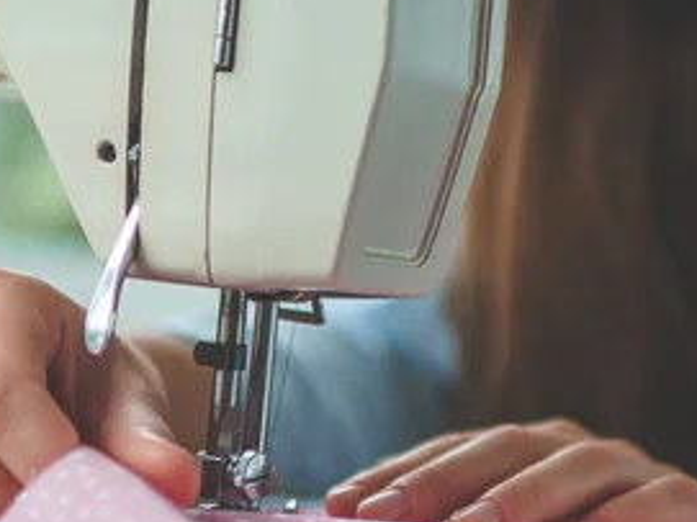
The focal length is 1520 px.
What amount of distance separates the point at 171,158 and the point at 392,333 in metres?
0.80

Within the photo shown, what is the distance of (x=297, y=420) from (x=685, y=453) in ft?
1.15

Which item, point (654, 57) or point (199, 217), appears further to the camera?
point (654, 57)

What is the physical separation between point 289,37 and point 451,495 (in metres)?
0.19

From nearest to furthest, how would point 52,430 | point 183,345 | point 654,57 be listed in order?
point 52,430 → point 183,345 → point 654,57

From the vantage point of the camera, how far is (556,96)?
55.7 inches

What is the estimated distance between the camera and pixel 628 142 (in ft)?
4.56

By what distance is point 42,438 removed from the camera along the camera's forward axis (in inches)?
22.3

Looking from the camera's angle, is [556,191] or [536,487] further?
[556,191]

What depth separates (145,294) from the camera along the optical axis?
55.6 inches

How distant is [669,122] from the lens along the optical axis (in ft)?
4.56

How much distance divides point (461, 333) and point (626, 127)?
24cm

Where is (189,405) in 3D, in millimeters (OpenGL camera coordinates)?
(-74, -67, -725)

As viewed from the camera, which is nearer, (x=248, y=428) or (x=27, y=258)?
(x=248, y=428)

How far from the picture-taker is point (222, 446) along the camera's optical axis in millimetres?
626

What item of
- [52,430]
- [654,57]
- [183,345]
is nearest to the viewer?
[52,430]

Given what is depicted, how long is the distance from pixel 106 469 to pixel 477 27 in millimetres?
268

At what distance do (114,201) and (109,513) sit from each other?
9.2 inches

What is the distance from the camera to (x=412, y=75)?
0.59m

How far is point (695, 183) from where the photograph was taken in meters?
1.38

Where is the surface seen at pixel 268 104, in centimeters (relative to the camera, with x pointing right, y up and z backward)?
(-3, 6, -59)

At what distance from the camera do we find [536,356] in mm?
1410

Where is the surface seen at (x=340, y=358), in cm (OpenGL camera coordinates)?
(-1, -9, -135)
